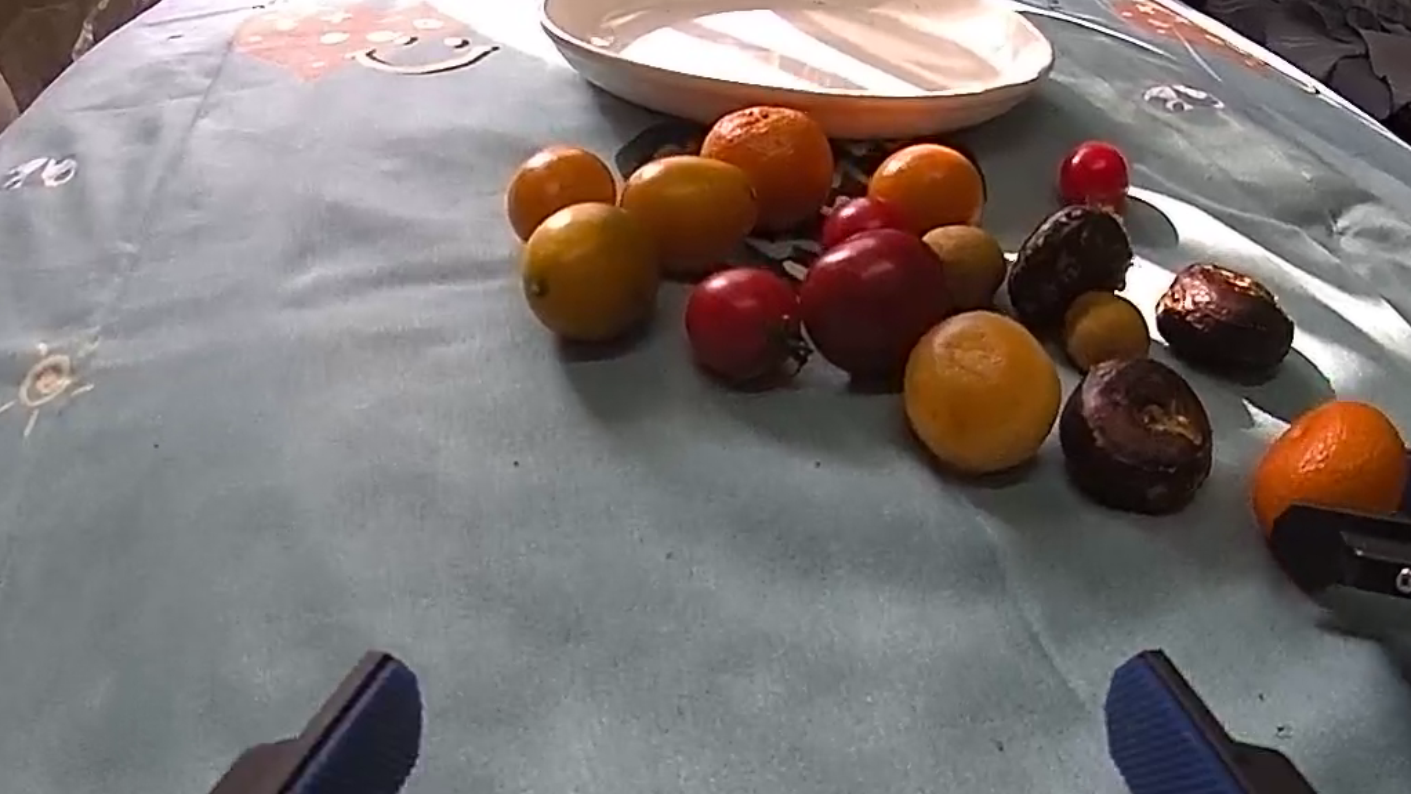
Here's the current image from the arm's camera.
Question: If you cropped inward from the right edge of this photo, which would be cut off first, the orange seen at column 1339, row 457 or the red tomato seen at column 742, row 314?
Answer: the orange

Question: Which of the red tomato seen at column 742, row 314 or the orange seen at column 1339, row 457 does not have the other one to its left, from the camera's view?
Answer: the red tomato

